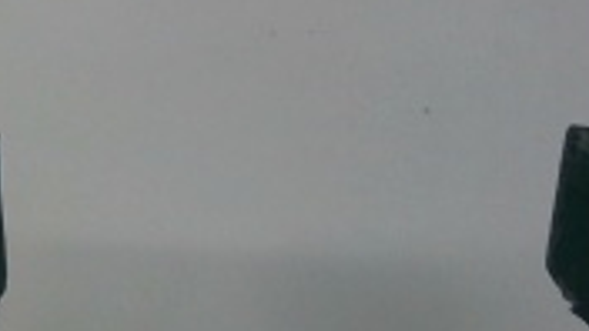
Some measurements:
Find the distance between the point at (x=463, y=148) and the camera.
a: 11.5 inches b: 8.0 inches c: 5.6 inches d: 16.6 inches
-> b
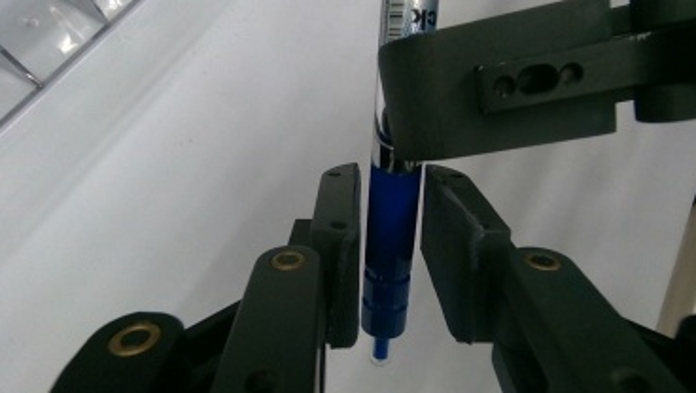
Find the distance between the point at (x=23, y=182) and the camera.
a: 6.8 inches b: 1.4 inches c: 0.7 inches d: 3.1 inches
-> a
